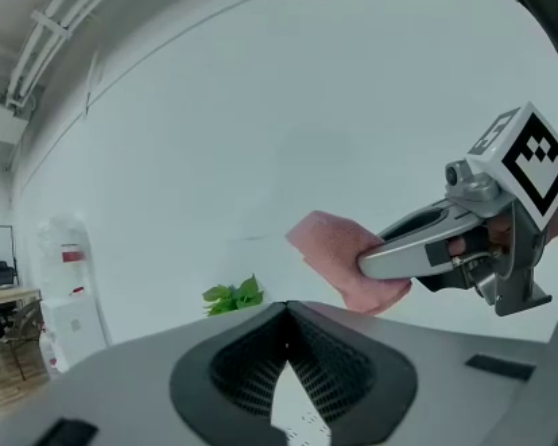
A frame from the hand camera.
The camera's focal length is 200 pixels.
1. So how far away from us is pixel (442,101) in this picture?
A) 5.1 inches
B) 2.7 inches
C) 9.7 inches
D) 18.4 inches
D)
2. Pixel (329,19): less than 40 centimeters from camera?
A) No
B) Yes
A)
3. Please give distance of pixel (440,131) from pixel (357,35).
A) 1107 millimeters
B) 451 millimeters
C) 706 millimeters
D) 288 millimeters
B)
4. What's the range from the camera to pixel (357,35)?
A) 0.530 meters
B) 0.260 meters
A)
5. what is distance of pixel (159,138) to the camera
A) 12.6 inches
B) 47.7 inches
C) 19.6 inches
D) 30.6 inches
D)
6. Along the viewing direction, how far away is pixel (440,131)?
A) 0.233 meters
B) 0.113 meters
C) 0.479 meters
C)
